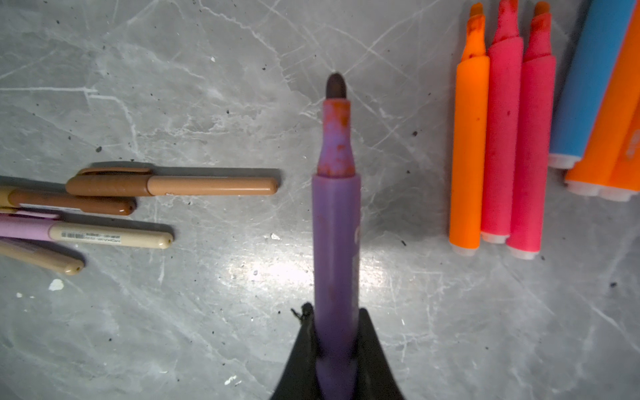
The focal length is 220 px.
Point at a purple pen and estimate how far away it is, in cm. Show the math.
Pixel: (336, 181)
Edges: (313, 236), (359, 236)
Span in pixels = 359 - 313 = 46 px
Physical span ≈ 1.3 cm
Depth = focal length * physical span / span in pixels = 220 * 1.3 / 46 = 6.2 cm
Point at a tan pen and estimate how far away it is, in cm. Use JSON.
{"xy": [134, 182], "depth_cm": 13.8}
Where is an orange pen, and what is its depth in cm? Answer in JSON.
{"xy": [472, 74], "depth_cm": 11.1}
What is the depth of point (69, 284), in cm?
16.7
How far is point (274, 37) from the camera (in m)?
0.129
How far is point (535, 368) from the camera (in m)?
0.147
